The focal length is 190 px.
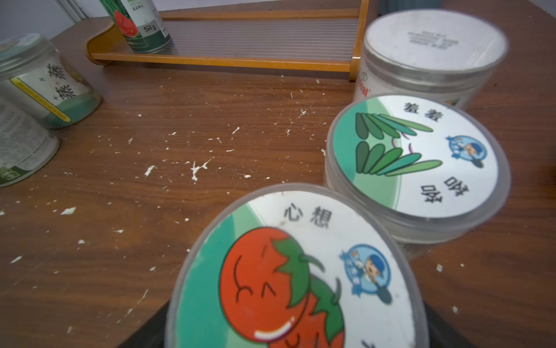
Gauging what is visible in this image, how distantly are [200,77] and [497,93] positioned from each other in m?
0.430

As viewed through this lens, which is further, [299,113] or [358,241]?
[299,113]

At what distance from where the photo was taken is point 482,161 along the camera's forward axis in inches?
3.34

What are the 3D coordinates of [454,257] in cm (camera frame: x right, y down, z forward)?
(12.6, 5.8, 14.6)

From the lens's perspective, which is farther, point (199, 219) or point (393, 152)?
point (199, 219)

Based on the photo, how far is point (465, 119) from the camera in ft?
0.335

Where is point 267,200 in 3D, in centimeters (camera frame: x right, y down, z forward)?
(-0.8, 0.9, 7.8)

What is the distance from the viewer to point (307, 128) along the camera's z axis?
243mm

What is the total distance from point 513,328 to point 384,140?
14.1 cm

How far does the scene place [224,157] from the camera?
0.233 metres

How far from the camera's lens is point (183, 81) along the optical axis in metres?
0.347

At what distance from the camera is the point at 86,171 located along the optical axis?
0.246 m

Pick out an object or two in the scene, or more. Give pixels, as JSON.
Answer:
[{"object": "clear tomato-lidded jar", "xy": [300, 271]}]

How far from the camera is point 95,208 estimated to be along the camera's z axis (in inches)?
8.35

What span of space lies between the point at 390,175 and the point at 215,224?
7.9 cm

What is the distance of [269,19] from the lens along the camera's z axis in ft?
1.385

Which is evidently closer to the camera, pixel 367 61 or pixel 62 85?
pixel 367 61

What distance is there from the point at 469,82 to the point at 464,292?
0.424ft
